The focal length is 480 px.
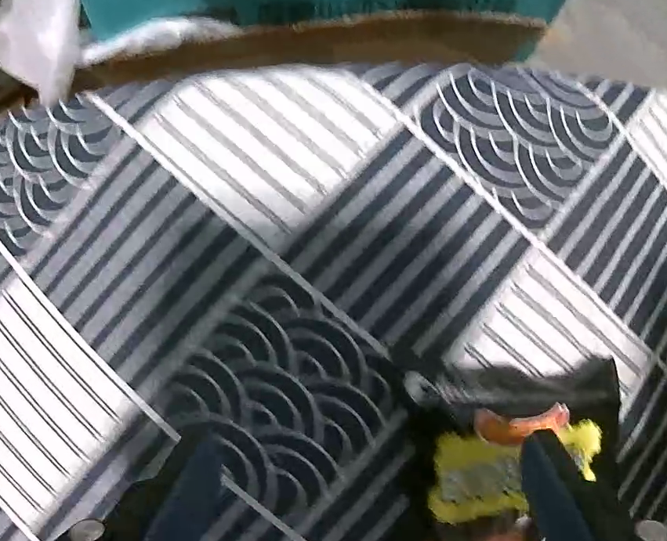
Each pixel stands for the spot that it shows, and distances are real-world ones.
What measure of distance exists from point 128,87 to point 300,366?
0.444ft

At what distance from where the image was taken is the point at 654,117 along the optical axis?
0.602 feet

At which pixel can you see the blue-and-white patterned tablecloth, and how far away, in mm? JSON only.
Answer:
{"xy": [293, 186], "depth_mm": 180}

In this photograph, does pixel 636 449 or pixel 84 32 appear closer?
pixel 636 449

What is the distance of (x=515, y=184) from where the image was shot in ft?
0.60

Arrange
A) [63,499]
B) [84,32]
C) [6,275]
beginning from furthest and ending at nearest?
[84,32]
[6,275]
[63,499]

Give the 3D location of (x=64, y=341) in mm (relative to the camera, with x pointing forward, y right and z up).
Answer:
(161, -102, -25)

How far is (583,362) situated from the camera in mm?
169

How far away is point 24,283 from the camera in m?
0.16

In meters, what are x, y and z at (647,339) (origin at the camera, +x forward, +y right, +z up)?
(0.172, 0.133, -0.027)

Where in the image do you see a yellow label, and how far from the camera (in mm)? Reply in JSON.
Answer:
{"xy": [481, 484], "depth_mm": 131}

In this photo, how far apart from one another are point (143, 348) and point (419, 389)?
3.88 inches

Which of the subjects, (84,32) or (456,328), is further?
(84,32)

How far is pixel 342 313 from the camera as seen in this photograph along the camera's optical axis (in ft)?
0.56

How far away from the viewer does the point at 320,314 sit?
0.562 feet

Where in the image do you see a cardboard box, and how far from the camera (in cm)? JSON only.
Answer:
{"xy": [309, 45], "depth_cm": 30.7}

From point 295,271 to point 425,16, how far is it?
22.2cm

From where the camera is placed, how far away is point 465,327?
0.564 ft

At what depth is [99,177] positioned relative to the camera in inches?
6.84

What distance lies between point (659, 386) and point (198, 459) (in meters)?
0.18
